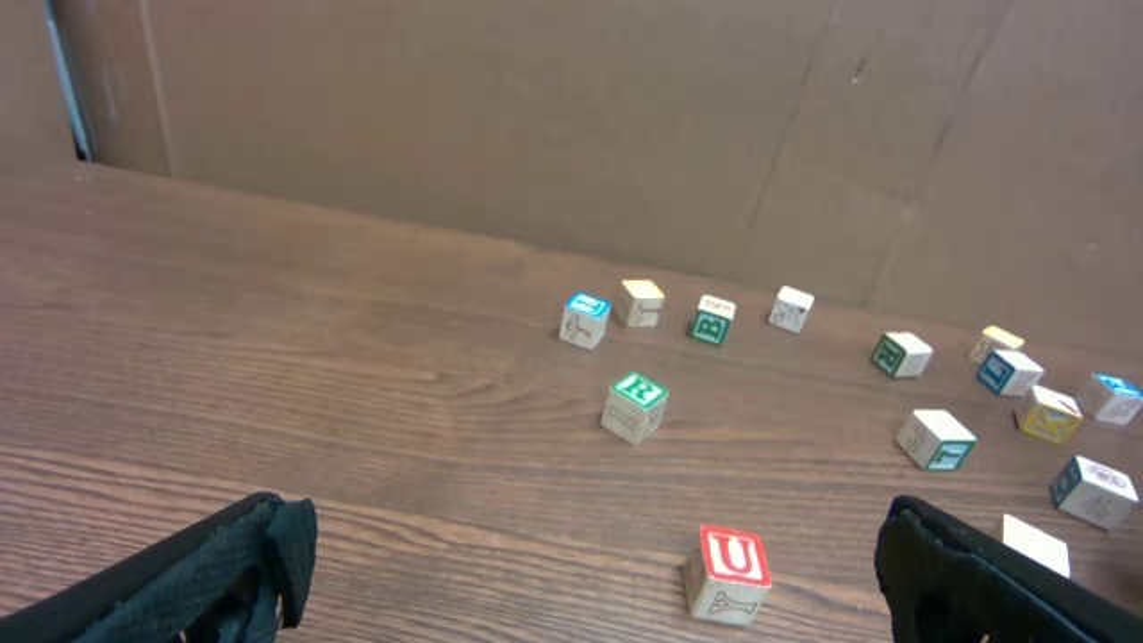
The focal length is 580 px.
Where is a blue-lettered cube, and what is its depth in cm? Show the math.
Location: (584, 309)
Endpoints: (576, 343), (592, 295)
Apparent span = √((592 - 576)² + (343 - 295)²) = 51 px
Actual span ≈ 3.9 cm
Distance from the camera = focal length × actual span / apparent span = 580 × 3.9 / 51 = 44.4 cm
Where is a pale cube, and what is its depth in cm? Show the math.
Location: (1093, 490)
Endpoints: (1084, 518), (1106, 467)
Apparent span = √((1106 - 1084)² + (518 - 467)²) = 56 px
Actual span ≈ 3.7 cm
Distance from the camera = focal length × actual span / apparent span = 580 × 3.7 / 56 = 38.3 cm
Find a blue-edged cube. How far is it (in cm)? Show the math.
Location: (1009, 374)
Endpoints: (994, 391), (1025, 354)
Apparent span = √((1025 - 994)² + (391 - 354)²) = 48 px
Actual span ≈ 4.3 cm
Distance from the camera = focal length × actual span / apparent span = 580 × 4.3 / 48 = 52.0 cm
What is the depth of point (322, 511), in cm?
28.8
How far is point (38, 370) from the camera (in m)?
0.336
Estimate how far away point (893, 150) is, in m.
0.546
